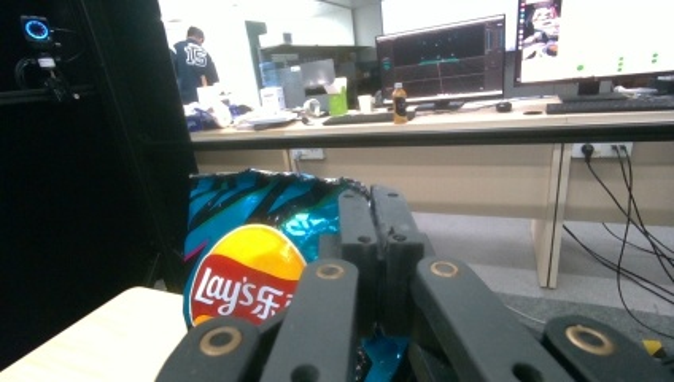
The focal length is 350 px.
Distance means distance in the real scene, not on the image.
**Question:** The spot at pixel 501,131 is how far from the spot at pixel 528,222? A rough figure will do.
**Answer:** 139 centimeters

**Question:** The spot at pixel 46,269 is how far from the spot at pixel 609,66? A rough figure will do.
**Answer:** 225 centimeters

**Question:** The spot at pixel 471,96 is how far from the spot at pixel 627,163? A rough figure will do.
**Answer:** 68 centimeters

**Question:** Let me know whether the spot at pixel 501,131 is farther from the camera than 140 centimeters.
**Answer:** nope

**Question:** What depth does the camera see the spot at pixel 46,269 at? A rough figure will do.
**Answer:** 118 centimeters

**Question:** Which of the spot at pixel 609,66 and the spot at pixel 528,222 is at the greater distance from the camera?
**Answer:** the spot at pixel 528,222

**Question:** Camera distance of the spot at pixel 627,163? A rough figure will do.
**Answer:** 118 centimeters

